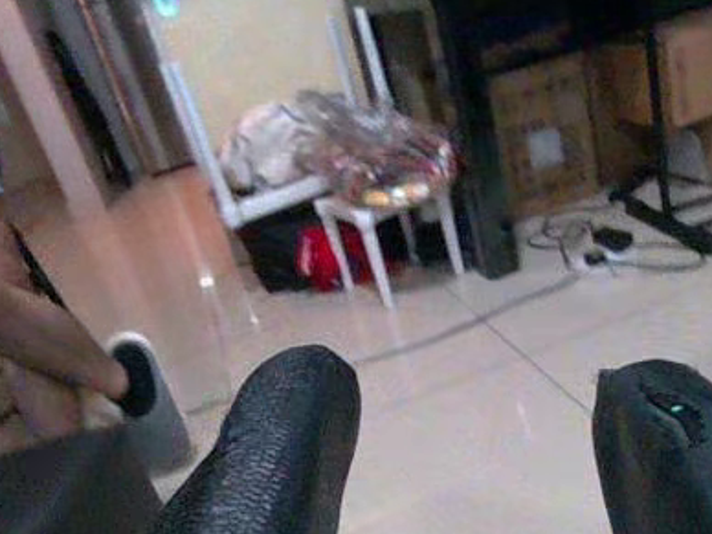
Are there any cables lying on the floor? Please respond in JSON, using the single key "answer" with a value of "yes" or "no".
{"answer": "yes"}

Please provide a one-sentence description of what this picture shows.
The picture shows a blurry, tilted view of a room with a glossy tiled floor, where two black gripper fingers appear in the foreground and a small white piece of furniture with items piled above it, dark furniture, cardboard boxes and cables appear in the background.

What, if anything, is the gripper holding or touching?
Nothing.

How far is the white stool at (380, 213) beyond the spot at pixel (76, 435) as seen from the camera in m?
Looks like 0.795 m.

